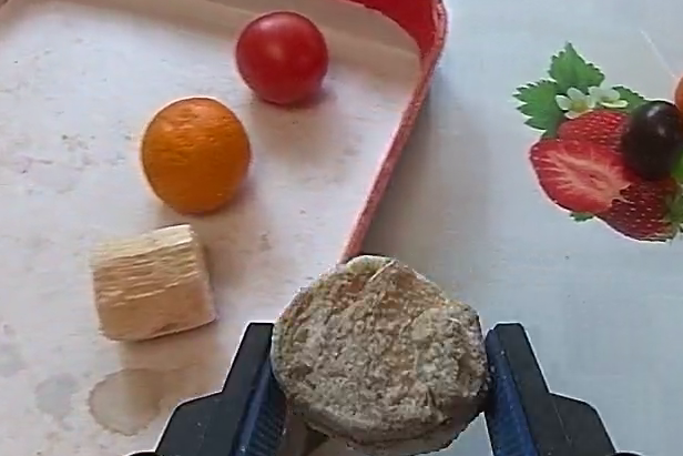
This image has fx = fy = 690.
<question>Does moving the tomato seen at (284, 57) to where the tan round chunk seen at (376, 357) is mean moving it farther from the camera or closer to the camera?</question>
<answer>Closer.</answer>
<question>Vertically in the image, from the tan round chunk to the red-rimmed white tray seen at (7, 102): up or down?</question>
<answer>Up.</answer>
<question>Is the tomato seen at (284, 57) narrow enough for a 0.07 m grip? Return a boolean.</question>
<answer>True</answer>
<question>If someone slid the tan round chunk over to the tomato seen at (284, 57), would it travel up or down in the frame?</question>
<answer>Up.</answer>
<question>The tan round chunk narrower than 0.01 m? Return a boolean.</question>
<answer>False</answer>
